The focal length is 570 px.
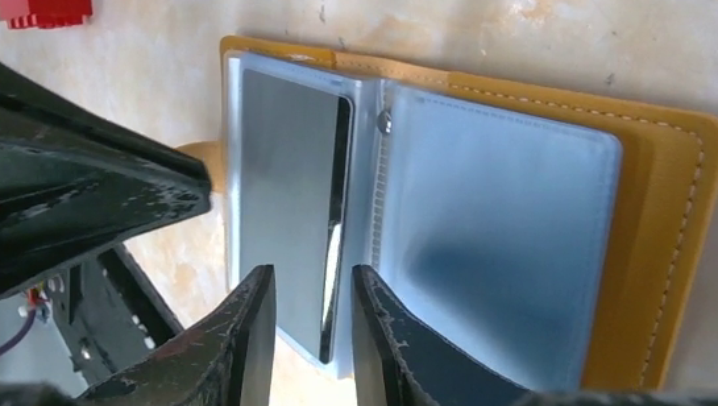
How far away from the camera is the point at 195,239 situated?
25.6cm

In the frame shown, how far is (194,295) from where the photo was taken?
26.8 cm

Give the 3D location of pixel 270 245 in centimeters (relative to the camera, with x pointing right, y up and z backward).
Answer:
(-3.0, -1.4, -19.2)

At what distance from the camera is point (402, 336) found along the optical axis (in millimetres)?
96

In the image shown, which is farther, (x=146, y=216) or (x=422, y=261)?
(x=146, y=216)

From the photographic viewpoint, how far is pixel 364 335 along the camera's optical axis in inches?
4.66

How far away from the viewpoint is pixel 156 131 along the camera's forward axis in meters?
0.264

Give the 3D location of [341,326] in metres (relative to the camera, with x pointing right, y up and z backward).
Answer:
(-0.006, -0.038, -0.176)

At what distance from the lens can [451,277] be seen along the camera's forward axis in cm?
14.4

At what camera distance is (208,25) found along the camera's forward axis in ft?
0.704

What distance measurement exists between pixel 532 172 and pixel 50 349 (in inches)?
19.20

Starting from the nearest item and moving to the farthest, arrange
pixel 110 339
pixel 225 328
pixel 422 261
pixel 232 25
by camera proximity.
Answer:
pixel 225 328 < pixel 422 261 < pixel 232 25 < pixel 110 339

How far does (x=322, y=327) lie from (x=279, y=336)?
29 millimetres

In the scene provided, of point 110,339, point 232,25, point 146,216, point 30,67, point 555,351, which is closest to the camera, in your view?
point 555,351

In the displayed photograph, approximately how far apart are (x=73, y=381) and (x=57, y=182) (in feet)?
1.133

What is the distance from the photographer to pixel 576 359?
0.405 feet

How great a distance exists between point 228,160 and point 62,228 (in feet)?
0.199

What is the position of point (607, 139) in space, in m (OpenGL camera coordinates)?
(0.047, 0.012, -0.111)

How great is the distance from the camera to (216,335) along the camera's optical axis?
0.094m

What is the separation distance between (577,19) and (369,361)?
0.080m

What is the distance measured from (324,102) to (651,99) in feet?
0.267

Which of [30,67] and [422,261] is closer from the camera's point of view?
[422,261]

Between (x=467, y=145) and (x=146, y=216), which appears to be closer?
(x=467, y=145)
